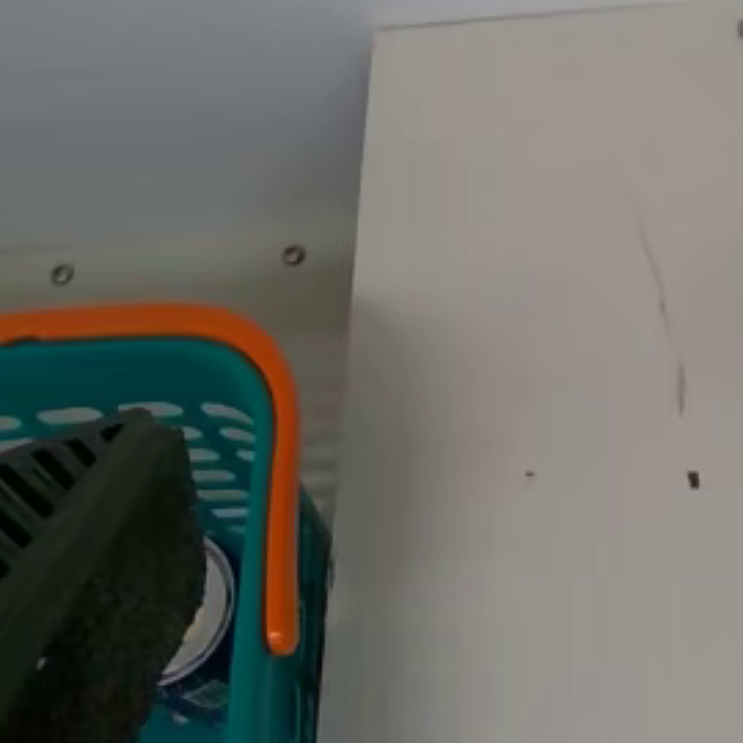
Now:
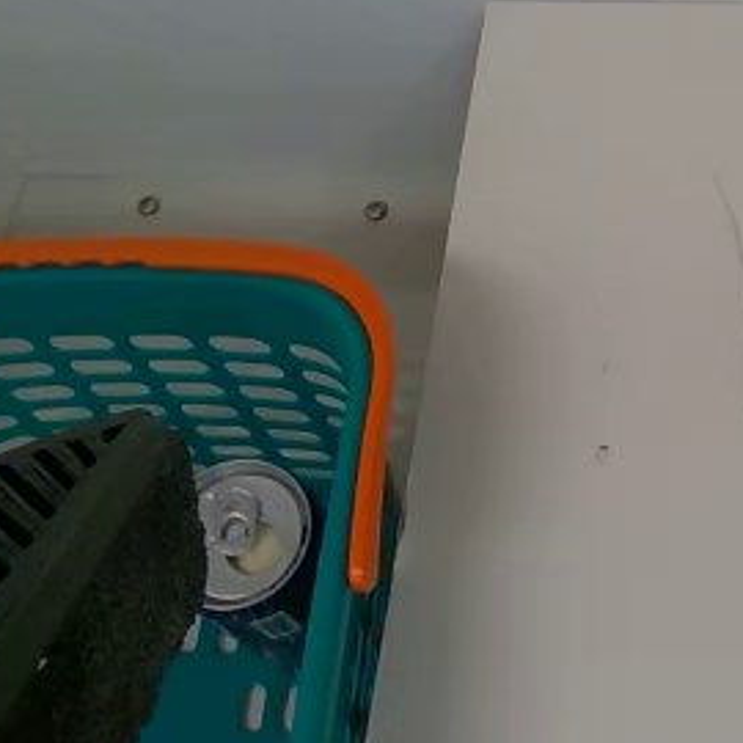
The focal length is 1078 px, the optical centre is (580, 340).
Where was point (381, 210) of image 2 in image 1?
[298, 254]
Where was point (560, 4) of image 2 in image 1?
[447, 28]
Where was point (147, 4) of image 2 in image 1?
[28, 71]
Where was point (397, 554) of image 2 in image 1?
[328, 606]
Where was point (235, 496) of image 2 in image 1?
hidden
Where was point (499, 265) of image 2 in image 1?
[408, 300]
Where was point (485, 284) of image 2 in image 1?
[396, 321]
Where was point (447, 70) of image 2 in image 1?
[344, 106]
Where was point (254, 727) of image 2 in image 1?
out of view
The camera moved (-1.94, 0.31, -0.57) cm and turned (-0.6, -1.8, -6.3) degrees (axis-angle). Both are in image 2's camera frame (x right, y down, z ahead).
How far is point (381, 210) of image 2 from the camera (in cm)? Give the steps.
Same point in image 1: (298, 254)
Lens distortion: small
With the camera's turn undone = (298, 254) rotated by (0.6, 1.8, 6.3) degrees = (345, 215)
Shift in x = 345 - 381 = -36 px
Pixels from centre = 345 - 580 = -235 px
Depth = (focal length · move right - pixels from centre · move ahead) / shift = (1078 · (-1.94) - (-235) · (-0.57)) / (-36) = (-2091.32 - 133.95) / (-36) = -2225.27 / (-36) = 61.8 cm
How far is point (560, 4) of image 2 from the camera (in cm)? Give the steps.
Same point in image 1: (447, 28)
Lens distortion: small
With the camera's turn undone = (447, 28) rotated by (0.6, 1.8, 6.3) degrees = (516, 6)
Shift in x = 516 - 560 = -44 px
Pixels from centre = 516 - 580 = -64 px
Depth = (focal length · move right - pixels from centre · move ahead) / shift = (1078 · (-1.94) - (-64) · (-0.57)) / (-44) = (-2091.32 - 36.48) / (-44) = -2127.8 / (-44) = 48.4 cm
